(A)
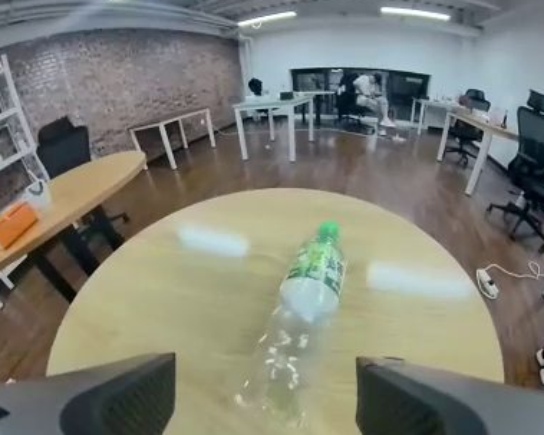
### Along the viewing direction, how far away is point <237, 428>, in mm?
Looking through the camera, point <237, 428> is about 125 mm away.

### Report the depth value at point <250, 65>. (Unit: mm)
Seen from the camera, point <250, 65> lies at a depth of 5497 mm.

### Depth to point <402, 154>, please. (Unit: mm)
The distance between the lens and point <402, 154> is 2920 mm.

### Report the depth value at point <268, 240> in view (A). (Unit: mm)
Point <268, 240> in view (A) has a depth from the camera of 332 mm.

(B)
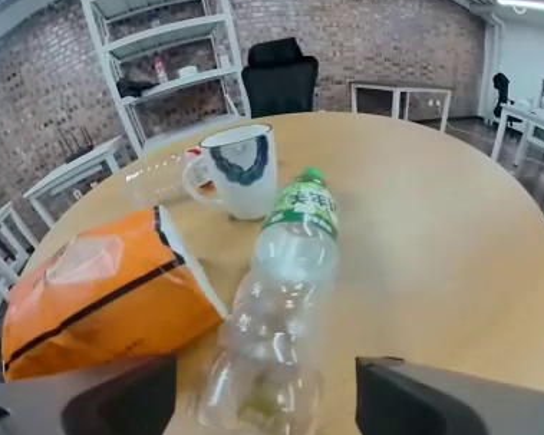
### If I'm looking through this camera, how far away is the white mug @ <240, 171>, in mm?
The camera sees the white mug @ <240, 171> at a depth of 204 mm.

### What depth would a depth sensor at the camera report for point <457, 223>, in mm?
The distance from the camera to point <457, 223> is 197 mm.

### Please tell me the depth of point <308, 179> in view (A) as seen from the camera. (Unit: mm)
Seen from the camera, point <308, 179> in view (A) lies at a depth of 2266 mm.

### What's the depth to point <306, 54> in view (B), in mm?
The image puts point <306, 54> in view (B) at a depth of 2272 mm.

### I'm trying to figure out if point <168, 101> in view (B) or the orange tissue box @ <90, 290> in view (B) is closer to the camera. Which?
Of point <168, 101> in view (B) and the orange tissue box @ <90, 290> in view (B), the shallower in depth is the orange tissue box @ <90, 290> in view (B).

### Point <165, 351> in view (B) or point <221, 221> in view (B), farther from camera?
As for point <165, 351> in view (B) and point <221, 221> in view (B), the farther away is point <221, 221> in view (B).

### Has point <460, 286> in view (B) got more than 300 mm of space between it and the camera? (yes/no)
no

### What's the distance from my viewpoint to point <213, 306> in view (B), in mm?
The distance between the camera and point <213, 306> in view (B) comes out to 126 mm.

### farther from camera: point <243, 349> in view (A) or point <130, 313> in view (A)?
Out of point <243, 349> in view (A) and point <130, 313> in view (A), the one further from the camera is point <130, 313> in view (A).

